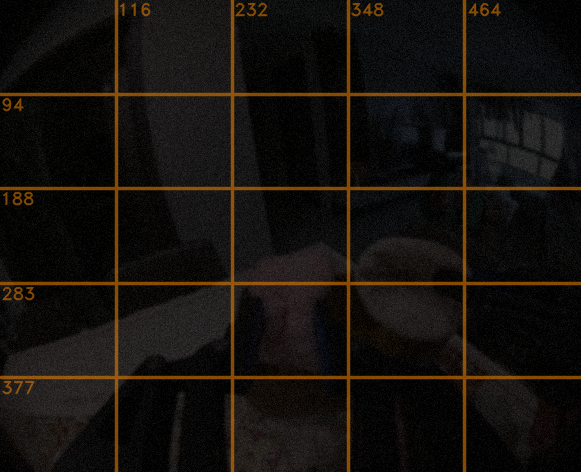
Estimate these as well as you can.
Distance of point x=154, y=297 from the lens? 1.7 ft
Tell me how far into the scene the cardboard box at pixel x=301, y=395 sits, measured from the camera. 0.7 ft
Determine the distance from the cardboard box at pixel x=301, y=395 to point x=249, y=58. 12.8 ft
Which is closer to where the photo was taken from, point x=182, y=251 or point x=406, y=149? point x=182, y=251
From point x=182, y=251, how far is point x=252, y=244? 3.1 ft
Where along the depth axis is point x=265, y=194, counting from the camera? 11.6 ft
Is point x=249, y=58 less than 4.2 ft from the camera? no
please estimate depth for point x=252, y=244 4.9 ft
